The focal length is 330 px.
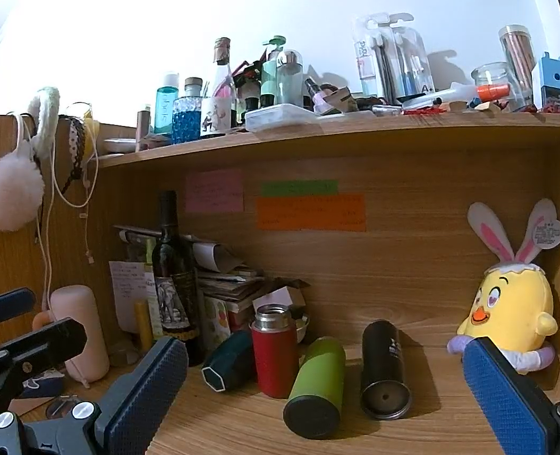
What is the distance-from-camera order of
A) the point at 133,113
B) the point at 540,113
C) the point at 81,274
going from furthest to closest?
the point at 133,113
the point at 81,274
the point at 540,113

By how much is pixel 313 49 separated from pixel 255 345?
1.794 ft

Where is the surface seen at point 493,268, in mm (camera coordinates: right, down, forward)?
(312, 57, 405)

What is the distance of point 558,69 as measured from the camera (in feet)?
0.873

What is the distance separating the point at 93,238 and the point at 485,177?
2.359 feet

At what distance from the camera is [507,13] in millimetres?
412

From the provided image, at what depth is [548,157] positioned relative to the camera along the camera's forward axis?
1.262 ft

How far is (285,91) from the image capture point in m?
0.482

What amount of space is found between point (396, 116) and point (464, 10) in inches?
15.63

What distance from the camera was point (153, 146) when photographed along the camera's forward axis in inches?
20.36

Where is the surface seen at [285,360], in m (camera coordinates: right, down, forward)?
(0.004, 0.178, 0.418)

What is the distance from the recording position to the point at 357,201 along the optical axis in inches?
22.24

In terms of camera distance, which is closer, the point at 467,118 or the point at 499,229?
the point at 467,118

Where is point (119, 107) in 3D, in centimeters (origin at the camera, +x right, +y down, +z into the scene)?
(-47.5, -34.9, 82.8)

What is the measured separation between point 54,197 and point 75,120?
0.146m

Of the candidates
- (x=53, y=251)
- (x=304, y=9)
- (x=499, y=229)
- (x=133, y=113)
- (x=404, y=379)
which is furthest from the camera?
(x=133, y=113)

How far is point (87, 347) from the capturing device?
0.442 metres

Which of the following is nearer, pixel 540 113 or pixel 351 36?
pixel 540 113

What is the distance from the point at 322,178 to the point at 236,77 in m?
0.247

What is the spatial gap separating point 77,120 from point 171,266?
0.330 meters

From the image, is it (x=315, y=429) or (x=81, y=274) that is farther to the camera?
(x=81, y=274)

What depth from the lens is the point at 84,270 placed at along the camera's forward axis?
0.541 m

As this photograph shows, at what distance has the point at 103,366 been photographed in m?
0.467
